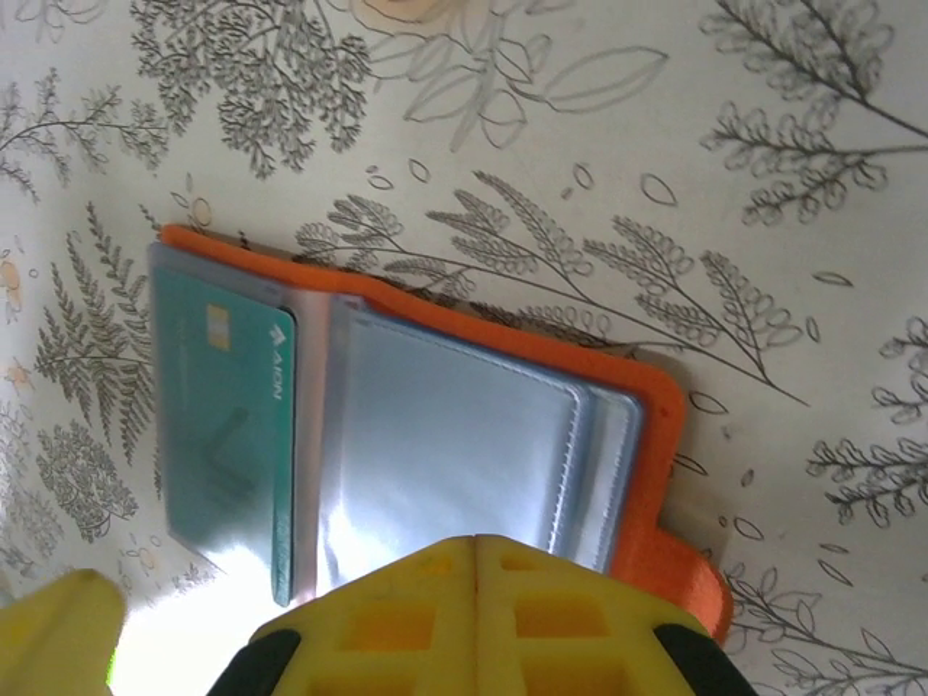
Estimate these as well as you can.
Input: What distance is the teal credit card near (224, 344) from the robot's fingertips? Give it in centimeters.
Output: 8.7 cm
